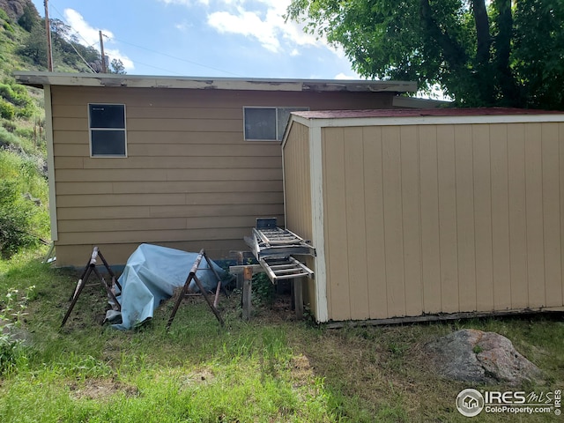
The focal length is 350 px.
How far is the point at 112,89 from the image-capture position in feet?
18.7

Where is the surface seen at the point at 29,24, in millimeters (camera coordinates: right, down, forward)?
(-23531, -17453, 32750)

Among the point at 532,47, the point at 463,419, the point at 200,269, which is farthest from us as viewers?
the point at 532,47

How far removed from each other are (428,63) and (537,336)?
226 inches

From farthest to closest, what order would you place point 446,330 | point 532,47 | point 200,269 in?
point 532,47, point 200,269, point 446,330

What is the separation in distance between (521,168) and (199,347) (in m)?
3.84

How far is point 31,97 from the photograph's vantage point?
70.0 feet

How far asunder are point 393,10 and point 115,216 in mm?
6218

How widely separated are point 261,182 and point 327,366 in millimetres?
3801

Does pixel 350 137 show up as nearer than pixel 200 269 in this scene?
Yes

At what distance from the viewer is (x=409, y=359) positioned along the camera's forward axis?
304 centimetres

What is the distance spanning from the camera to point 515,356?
2816 mm

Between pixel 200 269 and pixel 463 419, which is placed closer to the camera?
pixel 463 419

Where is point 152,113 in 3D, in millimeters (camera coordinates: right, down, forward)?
(-2153, -1628, 5820)

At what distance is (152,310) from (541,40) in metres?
6.84

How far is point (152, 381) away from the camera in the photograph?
255 cm

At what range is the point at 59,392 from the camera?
7.69 feet

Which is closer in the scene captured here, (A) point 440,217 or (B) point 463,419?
(B) point 463,419

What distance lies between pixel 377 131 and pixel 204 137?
3.30 meters

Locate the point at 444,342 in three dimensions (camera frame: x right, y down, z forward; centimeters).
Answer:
(144, 116, 311)

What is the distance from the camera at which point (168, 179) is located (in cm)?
591

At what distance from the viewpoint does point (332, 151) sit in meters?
3.60

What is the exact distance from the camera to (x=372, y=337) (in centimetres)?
344
